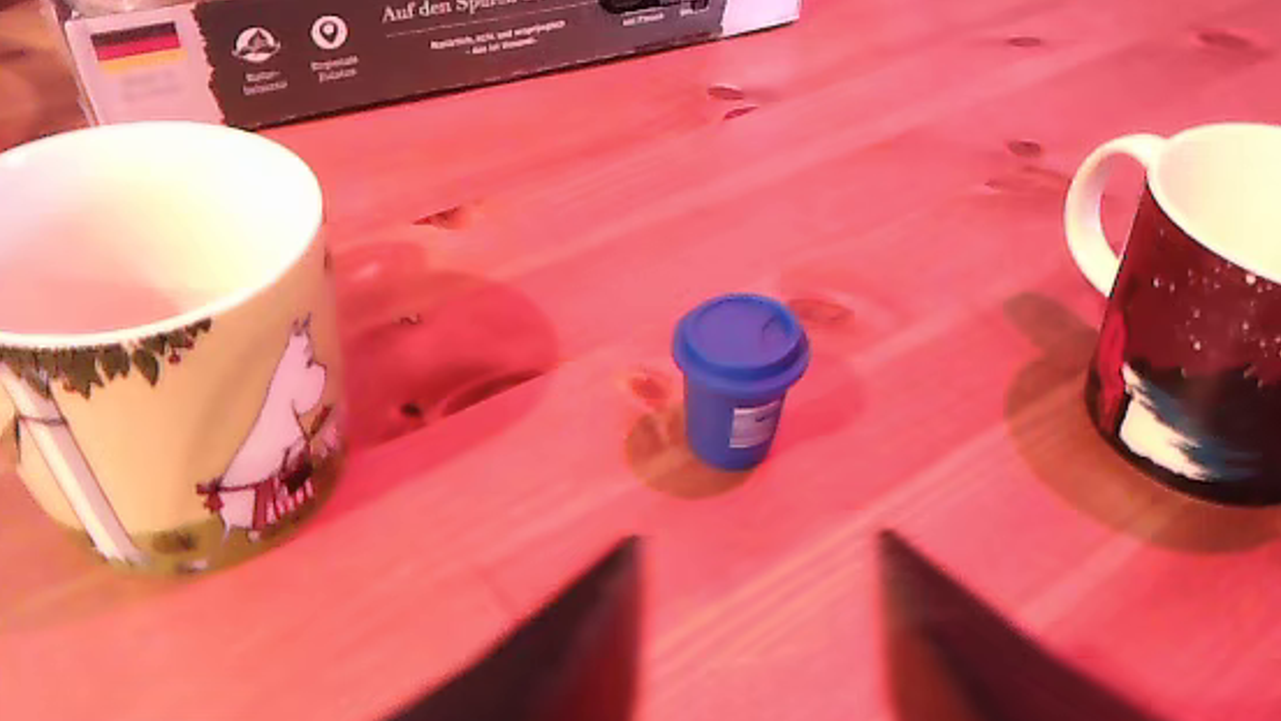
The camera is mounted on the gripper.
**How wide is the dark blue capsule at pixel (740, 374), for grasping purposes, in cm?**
3.1

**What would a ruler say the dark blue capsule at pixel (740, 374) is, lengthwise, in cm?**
4.7

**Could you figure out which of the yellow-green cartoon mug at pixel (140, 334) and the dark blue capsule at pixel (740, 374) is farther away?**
dark blue capsule

